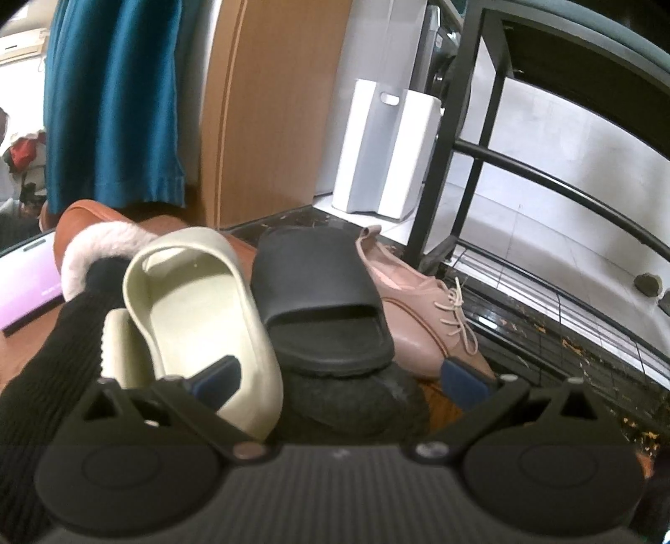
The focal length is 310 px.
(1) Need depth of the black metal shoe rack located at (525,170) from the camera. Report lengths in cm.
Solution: 27.5 centimetres
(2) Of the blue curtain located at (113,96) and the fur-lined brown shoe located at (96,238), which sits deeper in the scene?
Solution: the blue curtain
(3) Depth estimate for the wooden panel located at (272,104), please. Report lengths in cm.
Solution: 51.5 centimetres
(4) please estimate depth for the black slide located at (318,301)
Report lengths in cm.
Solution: 23.6 centimetres
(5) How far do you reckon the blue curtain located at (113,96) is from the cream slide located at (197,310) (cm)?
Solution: 47.7 centimetres
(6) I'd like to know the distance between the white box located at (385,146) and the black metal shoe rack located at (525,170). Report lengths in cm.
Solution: 48.0 centimetres
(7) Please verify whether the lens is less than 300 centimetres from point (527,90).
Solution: yes
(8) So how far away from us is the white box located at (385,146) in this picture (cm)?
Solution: 69.6 centimetres
